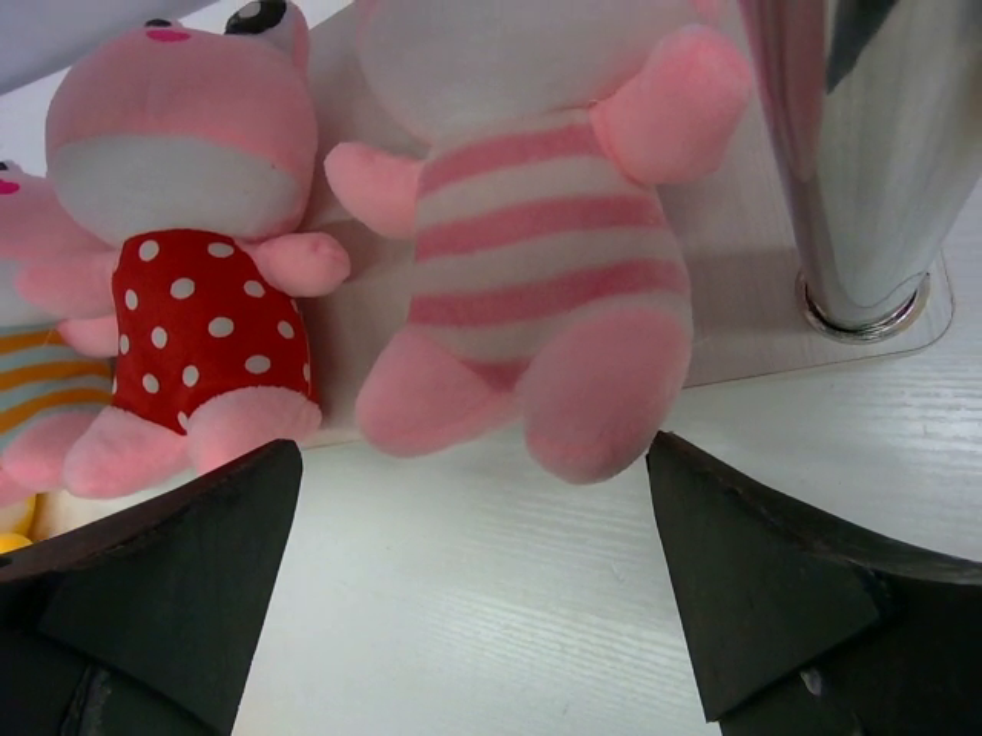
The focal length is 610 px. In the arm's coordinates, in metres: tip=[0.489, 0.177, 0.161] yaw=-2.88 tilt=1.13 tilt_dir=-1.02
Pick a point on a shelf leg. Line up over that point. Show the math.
Shelf leg: at (860, 154)
Spot straight below the gripper: (639, 461)
Gap right in the picture ≈ 0.086 m
Gap up in the picture ≈ 0.028 m
Picture right, in the arm's axes = (cos(yaw), sin(yaw)) = (cos(-2.88), sin(-2.88)) = (-0.966, -0.259)
Picture up, in the arm's axes = (-sin(yaw), cos(yaw)) = (0.259, -0.966)
Move = gap right * picture right + gap up * picture up = 0.086 * (-0.966, -0.259) + 0.028 * (0.259, -0.966) = (-0.076, -0.049) m
New position = tip + move = (0.489, 0.177) + (-0.076, -0.049) = (0.413, 0.128) m
Distance to move = sqrt((-0.076)^2 + (-0.049)^2) = 0.090 m
Already lined up (within 0.02 m)? 0.090 >= 0.02, so no
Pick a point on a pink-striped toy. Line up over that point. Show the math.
Pink-striped toy: at (530, 261)
Spot straight below the gripper: (639, 461)
Gap right in the picture ≈ 0.019 m, ignoring height (the point only appears left of the landing spot because of the viewpoint)
Gap up in the picture ≈ 0.044 m
Picture right, in the arm's axes = (cos(yaw), sin(yaw)) = (cos(-2.88), sin(-2.88)) = (-0.966, -0.259)
Picture up, in the arm's axes = (-sin(yaw), cos(yaw)) = (0.259, -0.966)
Move = gap right * picture right + gap up * picture up = 0.019 * (-0.966, -0.259) + 0.044 * (0.259, -0.966) = (-0.007, -0.047) m
New position = tip + move = (0.489, 0.177) + (-0.007, -0.047) = (0.482, 0.130) m
Distance to move = sqrt((-0.007)^2 + (-0.047)^2) = 0.048 m
Already lined up (within 0.02 m)? 0.048 >= 0.02, so no
